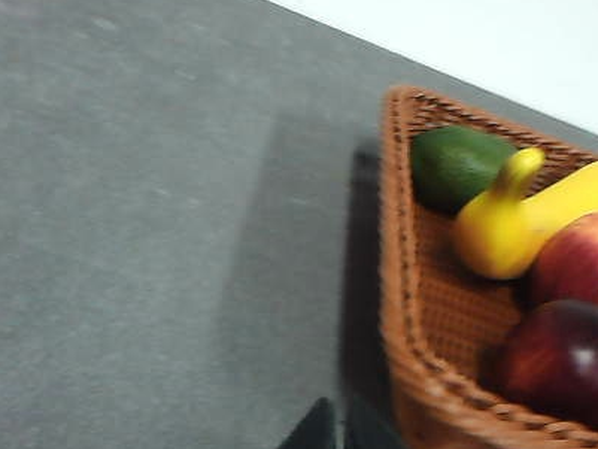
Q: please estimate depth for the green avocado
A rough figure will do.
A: 423 mm
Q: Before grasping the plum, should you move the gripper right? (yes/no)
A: Yes
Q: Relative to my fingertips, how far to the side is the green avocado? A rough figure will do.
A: Right: 72 mm
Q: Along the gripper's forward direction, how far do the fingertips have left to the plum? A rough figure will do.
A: 144 mm
